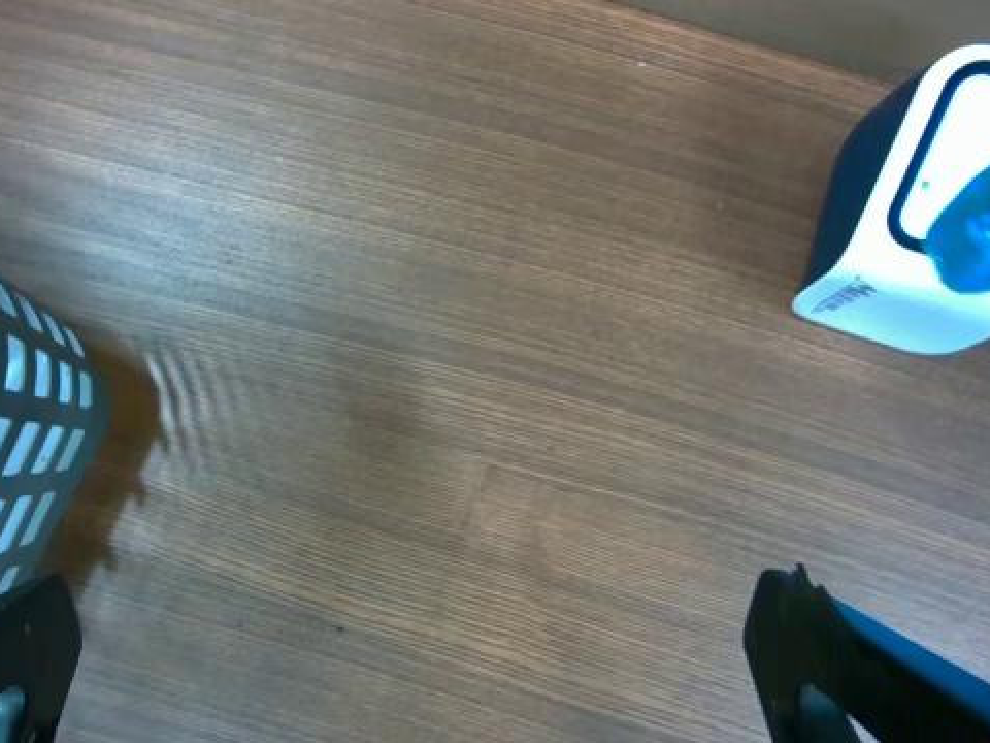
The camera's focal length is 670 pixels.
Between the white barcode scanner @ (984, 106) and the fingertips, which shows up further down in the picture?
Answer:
the fingertips
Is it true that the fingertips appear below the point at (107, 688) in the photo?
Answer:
no
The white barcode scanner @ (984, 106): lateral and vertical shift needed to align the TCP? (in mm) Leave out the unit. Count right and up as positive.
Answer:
(254, 49)
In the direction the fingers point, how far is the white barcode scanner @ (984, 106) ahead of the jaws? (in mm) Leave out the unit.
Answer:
247
